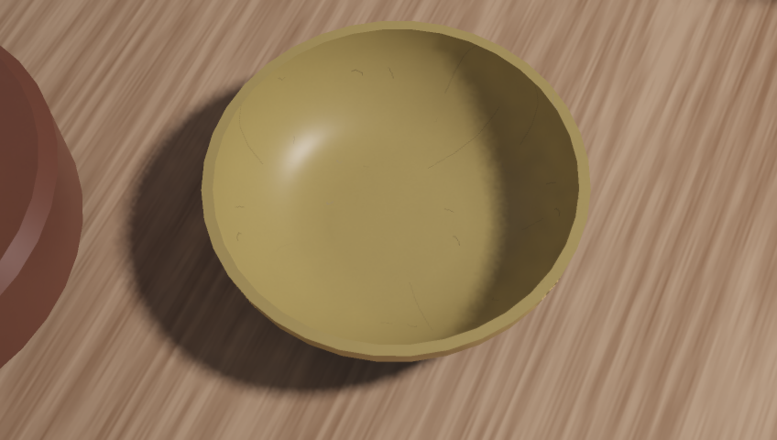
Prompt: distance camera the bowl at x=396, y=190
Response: Relative to the camera, the bowl at x=396, y=190 sits at a depth of 34.3cm.

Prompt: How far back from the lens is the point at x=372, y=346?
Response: The estimated depth of the point at x=372, y=346 from the camera is 29.3cm.

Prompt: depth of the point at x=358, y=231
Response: The depth of the point at x=358, y=231 is 33.6cm.

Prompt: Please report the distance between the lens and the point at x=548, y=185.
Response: The distance from the camera to the point at x=548, y=185 comes out to 33.1cm.

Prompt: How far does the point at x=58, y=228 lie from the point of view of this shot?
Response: The scene depth at the point at x=58, y=228 is 31.8cm.

